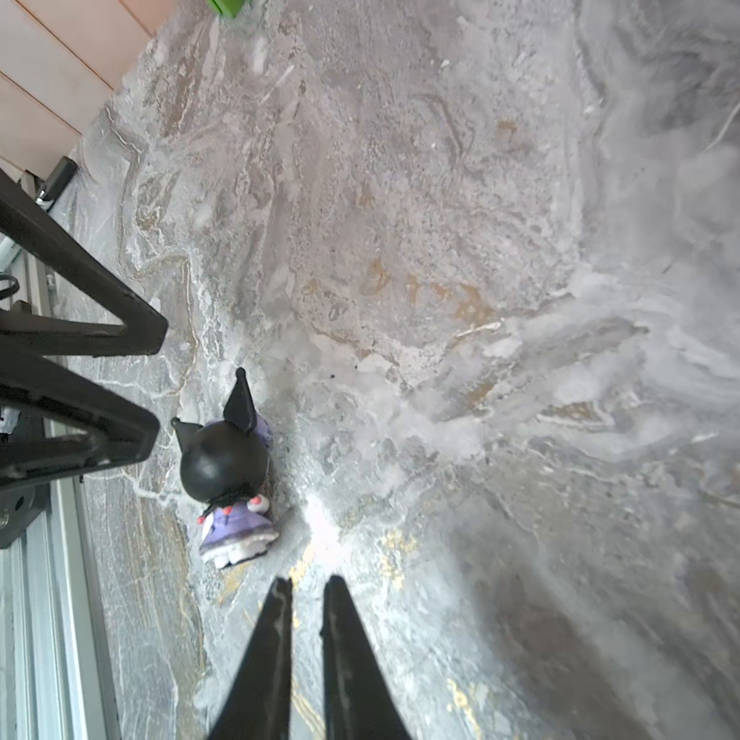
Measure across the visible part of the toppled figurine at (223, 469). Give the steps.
True size ≈ 3.3 cm
Edge pixels: (182, 480), (267, 458)
Size in pixels = √((267 - 182)² + (480 - 458)²) = 88 px
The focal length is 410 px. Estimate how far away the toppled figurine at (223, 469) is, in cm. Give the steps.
Depth = focal length × true size / size in pixels = 410 × 3.3 / 88 = 15.4 cm
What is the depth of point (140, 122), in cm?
35.7
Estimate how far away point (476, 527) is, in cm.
13.0
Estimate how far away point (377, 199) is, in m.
0.19
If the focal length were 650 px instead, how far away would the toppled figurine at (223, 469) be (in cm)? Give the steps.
Depth = focal length × true size / size in pixels = 650 × 3.3 / 88 = 24.4 cm
